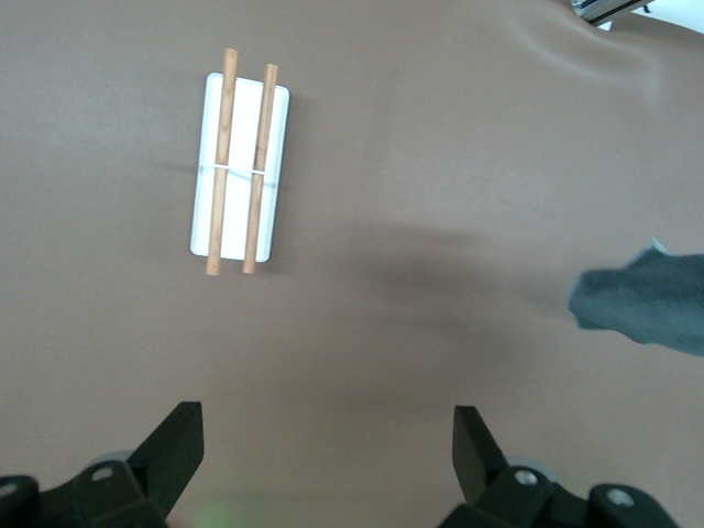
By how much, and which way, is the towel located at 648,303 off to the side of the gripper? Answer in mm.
Should be 282 mm to the right.
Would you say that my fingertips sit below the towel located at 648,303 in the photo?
Yes.
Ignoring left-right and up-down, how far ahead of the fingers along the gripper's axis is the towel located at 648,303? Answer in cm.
I'd say 23.1 cm.
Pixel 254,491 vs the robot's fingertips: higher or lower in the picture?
In the picture, pixel 254,491 appears lower than the robot's fingertips.
